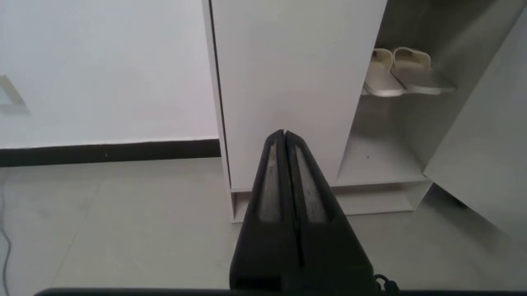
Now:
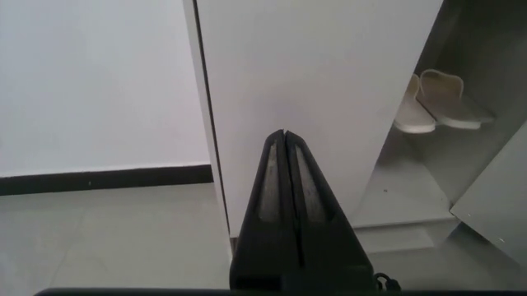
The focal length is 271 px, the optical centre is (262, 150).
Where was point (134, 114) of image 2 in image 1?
[149, 90]
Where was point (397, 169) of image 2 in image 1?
[379, 140]
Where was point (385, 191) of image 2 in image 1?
[368, 157]
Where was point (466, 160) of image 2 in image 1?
[435, 127]
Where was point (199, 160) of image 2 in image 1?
[208, 135]
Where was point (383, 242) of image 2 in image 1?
[367, 204]
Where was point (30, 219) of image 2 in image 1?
[54, 186]
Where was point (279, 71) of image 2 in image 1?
[273, 35]
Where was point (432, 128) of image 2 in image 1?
[400, 93]
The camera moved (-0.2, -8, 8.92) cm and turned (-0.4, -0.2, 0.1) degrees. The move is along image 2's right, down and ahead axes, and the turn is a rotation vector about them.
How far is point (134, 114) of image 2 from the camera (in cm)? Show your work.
Same point in image 1: (149, 90)
Lens distortion: small
Corrected for the turn = (149, 90) rotated by (0.4, 0.2, -0.1) degrees = (150, 88)
Shift in y = 88 - 114 = -26 px
Pixels from centre = 88 - 150 = -62 px
Depth = (focal length * move down - pixels from centre * move ahead) / shift = (271 * (-8) - (-62) * 8.92) / (-26) = (-2168 - (-553.04)) / (-26) = -1614.96 / (-26) = 62.1 cm
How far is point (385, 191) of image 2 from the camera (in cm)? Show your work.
Same point in image 1: (368, 157)
Lens distortion: small
Corrected for the turn = (368, 157) rotated by (0.4, 0.2, -0.1) degrees = (369, 155)
Shift in y = 155 - 191 = -36 px
Pixels from centre = 155 - 150 = 5 px
Depth = (focal length * move down - pixels from centre * move ahead) / shift = (271 * (-8) - 5 * 8.92) / (-36) = (-2168 - 44.6) / (-36) = -2212.6 / (-36) = 61.5 cm
